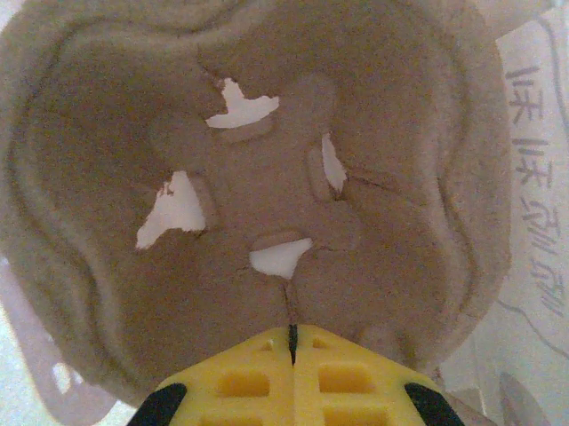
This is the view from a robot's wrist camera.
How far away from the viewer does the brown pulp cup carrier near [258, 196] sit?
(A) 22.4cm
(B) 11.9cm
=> B
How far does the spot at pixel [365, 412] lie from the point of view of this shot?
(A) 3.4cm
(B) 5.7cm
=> B
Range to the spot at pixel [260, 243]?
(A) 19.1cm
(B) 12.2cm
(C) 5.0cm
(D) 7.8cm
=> B
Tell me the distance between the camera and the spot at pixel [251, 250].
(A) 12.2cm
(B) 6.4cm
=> A
